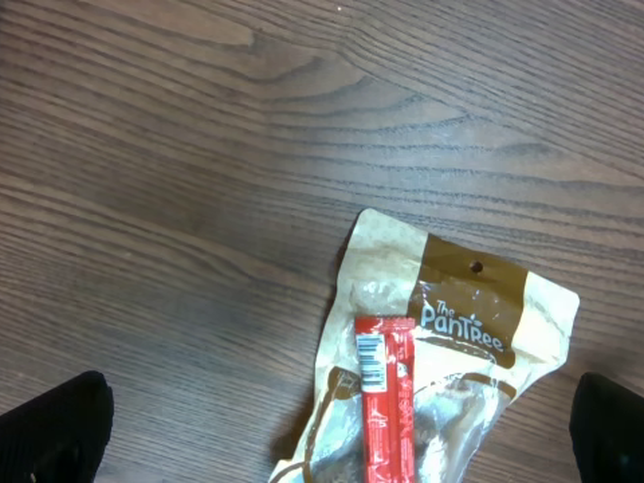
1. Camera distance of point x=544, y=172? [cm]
Close to 26.3 cm.
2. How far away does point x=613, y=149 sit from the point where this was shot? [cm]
Roughly 26.2 cm from the viewpoint.
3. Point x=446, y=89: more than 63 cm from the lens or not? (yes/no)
no
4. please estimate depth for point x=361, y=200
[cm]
Looks like 26.2 cm.
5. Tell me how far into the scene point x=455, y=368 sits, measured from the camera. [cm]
It's about 24.8 cm away.
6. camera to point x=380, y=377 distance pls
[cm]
Roughly 24.3 cm.
